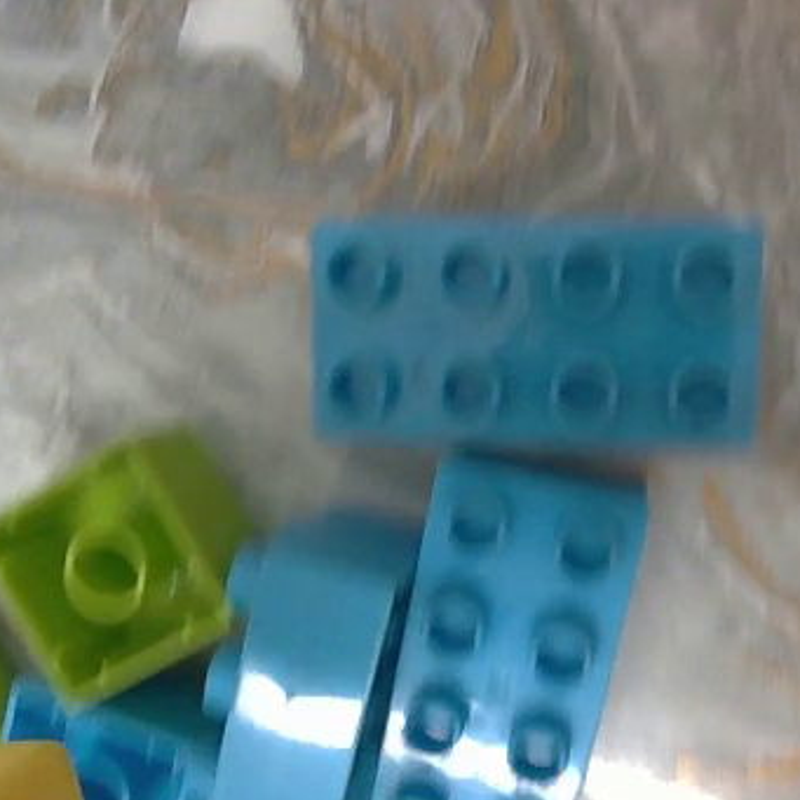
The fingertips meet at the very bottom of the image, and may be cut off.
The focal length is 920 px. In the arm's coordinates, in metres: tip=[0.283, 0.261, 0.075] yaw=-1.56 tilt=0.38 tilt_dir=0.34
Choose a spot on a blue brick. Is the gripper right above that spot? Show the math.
Blue brick: pixel (512, 679)
Spot straight below the gripper: (563, 649)
Offset right in the image ~ -0.008 m
Offset up in the image ~ -0.005 m
Image right, in the arm's axes = (cos(yaw), sin(yaw)) = (cos(-1.56), sin(-1.56)) = (0.011, -1.000)
Image up, in the arm's axes = (-sin(yaw), cos(yaw)) = (1.000, 0.011)
Move = offset right * image right + offset up * image up = -0.008 * (0.011, -1.000) + (-0.005) * (1.000, 0.011) = (-0.005, 0.008) m
Target = tip + move = (0.283, 0.261) + (-0.005, 0.008) = (0.278, 0.269) m
Distance to move = sqrt((-0.005)**2 + 0.008**2) = 0.009 m
Lined up (within 0.02 m)? 0.009 < 0.02, so yes
